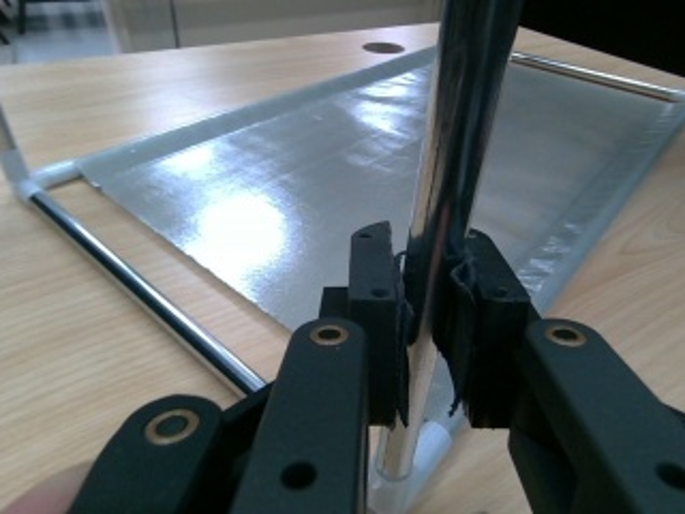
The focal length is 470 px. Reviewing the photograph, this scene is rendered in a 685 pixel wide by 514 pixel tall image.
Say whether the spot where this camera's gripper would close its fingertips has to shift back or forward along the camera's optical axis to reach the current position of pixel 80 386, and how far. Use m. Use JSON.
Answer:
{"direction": "forward", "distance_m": 0.061}

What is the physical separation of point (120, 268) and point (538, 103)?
36.5 centimetres

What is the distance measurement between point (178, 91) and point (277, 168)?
16.9 cm

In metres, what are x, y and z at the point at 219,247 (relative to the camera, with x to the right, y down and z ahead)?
(-0.062, -0.005, 0.239)

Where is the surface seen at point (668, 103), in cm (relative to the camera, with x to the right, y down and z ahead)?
(31.0, -14.6, 42.0)

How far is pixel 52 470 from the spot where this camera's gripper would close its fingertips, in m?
0.127

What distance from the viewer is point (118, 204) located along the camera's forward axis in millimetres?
268

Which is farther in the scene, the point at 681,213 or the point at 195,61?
the point at 195,61

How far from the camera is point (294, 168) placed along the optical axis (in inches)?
11.98

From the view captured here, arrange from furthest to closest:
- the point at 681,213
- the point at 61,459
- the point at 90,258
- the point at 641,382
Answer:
the point at 681,213, the point at 90,258, the point at 61,459, the point at 641,382

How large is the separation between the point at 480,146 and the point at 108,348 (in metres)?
0.169

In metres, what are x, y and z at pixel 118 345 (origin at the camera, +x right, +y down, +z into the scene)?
(-0.088, 0.035, 0.188)

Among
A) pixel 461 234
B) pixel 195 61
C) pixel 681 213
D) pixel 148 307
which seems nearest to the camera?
pixel 461 234

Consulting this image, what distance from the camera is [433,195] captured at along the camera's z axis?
3.22 inches

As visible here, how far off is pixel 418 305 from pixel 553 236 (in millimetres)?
187

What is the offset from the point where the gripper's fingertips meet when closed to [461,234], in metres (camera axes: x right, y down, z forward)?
(0.006, -0.012, -0.027)

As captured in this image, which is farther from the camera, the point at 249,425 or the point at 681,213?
the point at 681,213

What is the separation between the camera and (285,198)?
10.88 inches

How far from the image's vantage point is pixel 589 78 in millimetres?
468

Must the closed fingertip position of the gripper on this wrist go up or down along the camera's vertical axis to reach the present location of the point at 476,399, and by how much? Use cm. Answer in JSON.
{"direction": "down", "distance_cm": 1.8}

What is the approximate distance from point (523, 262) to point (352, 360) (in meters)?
0.187

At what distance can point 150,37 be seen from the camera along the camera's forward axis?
145.3 centimetres

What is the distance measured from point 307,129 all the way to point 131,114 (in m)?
0.138

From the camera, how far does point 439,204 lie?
82 millimetres

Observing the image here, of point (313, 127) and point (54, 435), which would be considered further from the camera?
point (313, 127)

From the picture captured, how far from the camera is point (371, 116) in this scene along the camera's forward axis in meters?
0.375

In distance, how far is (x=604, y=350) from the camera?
0.224ft
